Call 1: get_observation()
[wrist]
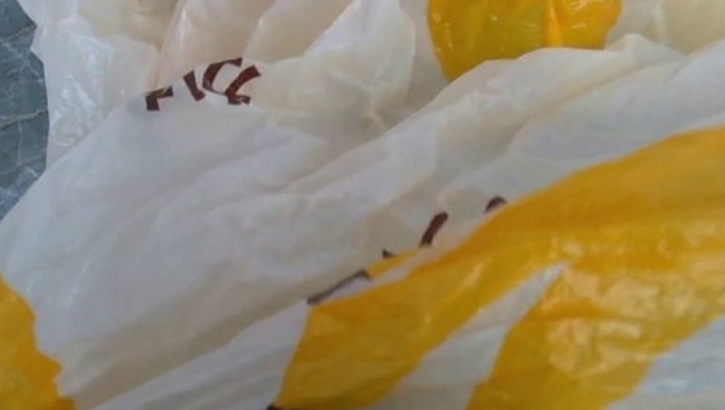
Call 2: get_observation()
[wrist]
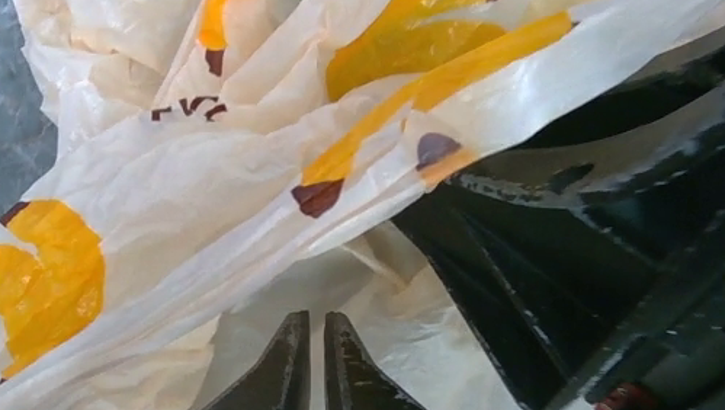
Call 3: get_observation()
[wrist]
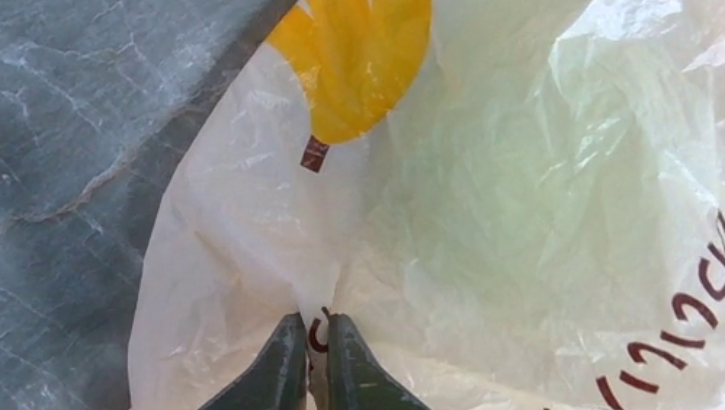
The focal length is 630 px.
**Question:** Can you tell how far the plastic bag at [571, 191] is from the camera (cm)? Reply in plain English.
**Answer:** From the lens, the plastic bag at [571, 191] is about 17.8 cm away.

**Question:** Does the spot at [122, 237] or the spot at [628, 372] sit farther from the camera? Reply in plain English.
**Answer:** Between the spot at [122, 237] and the spot at [628, 372], the one lying at greater depth is the spot at [628, 372].

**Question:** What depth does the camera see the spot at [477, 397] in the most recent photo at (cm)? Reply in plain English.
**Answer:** Along the camera's viewing axis, the spot at [477, 397] in the most recent photo is 17.1 cm out.

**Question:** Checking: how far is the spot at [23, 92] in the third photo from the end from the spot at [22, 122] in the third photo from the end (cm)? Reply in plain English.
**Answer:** In the real scene, the spot at [23, 92] in the third photo from the end and the spot at [22, 122] in the third photo from the end are separated by 0.8 cm, point to point.

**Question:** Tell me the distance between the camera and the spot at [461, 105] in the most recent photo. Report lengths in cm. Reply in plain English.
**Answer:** As far as I can tell, the spot at [461, 105] in the most recent photo is 17.2 cm from the camera.

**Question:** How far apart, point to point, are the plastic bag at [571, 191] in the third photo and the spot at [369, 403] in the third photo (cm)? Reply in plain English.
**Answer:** The vector from the plastic bag at [571, 191] in the third photo to the spot at [369, 403] in the third photo has a length of 10.9 cm.

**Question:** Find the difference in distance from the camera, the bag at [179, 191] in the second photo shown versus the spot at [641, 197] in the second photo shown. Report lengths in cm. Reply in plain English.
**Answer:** Measured from the camera, the bag at [179, 191] in the second photo shown sits behind the spot at [641, 197] in the second photo shown by 2.3 cm.

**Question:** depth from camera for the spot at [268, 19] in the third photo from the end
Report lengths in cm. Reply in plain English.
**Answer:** The z-distance from the camera to the spot at [268, 19] in the third photo from the end is 15.3 cm.

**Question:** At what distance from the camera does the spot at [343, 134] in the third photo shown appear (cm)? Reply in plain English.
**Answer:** The spot at [343, 134] in the third photo shown sits 16.1 cm from the camera.

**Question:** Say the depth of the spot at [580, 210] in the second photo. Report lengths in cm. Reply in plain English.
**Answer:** From the lens, the spot at [580, 210] in the second photo is about 10.6 cm away.

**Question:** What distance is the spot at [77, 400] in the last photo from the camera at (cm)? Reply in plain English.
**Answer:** The spot at [77, 400] in the last photo lies at roughly 15.4 cm from the camera.

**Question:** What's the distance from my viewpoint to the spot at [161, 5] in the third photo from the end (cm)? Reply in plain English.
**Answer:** The spot at [161, 5] in the third photo from the end is at a depth of 16.2 cm.

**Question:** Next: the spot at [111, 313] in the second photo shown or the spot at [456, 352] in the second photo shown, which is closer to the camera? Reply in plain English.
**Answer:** In the depth comparison of the spot at [111, 313] in the second photo shown and the spot at [456, 352] in the second photo shown, the closer one is the spot at [111, 313] in the second photo shown.

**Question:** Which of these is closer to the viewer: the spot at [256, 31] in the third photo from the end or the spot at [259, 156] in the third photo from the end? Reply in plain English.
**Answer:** Looking at the spot at [256, 31] in the third photo from the end and the spot at [259, 156] in the third photo from the end, the camera sits closer to the spot at [259, 156] in the third photo from the end.

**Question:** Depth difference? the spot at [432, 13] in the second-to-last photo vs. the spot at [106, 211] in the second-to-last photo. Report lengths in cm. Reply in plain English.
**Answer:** The camera's distance to the spot at [432, 13] in the second-to-last photo is greater than its distance to the spot at [106, 211] in the second-to-last photo by 2.7 cm.

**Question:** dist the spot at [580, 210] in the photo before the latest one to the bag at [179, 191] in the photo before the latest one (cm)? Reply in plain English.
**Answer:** Taking depth into account, the spot at [580, 210] in the photo before the latest one and the bag at [179, 191] in the photo before the latest one are 7.4 cm apart.

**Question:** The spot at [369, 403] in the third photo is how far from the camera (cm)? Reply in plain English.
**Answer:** Seen from the camera, the spot at [369, 403] in the third photo lies at a depth of 9.0 cm.

